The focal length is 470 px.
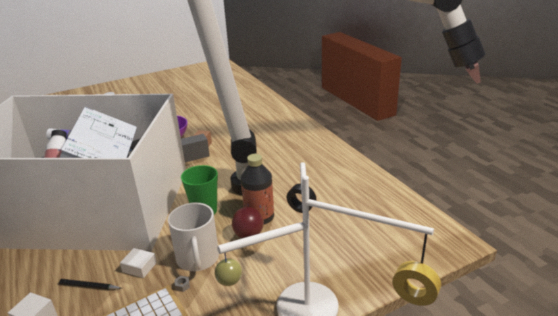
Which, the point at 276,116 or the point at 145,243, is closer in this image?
the point at 145,243

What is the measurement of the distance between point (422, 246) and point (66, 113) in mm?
882

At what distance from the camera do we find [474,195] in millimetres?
2644

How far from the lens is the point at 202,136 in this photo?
1.28m

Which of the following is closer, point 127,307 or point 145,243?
point 127,307

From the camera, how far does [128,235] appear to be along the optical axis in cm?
95.4

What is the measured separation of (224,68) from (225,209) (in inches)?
12.68

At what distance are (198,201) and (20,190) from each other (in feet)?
1.13

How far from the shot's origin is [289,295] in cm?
83.5

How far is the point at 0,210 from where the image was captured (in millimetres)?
945

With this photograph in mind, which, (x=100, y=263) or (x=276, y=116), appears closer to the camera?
(x=100, y=263)

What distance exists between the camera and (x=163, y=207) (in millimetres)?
1045

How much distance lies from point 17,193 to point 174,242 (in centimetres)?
32.5

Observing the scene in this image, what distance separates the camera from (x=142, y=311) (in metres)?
0.81

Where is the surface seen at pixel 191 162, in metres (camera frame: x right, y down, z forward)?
(-0.234, 0.013, 1.267)

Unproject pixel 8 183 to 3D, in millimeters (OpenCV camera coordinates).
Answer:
(-520, 49, 907)

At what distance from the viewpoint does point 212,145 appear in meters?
1.35
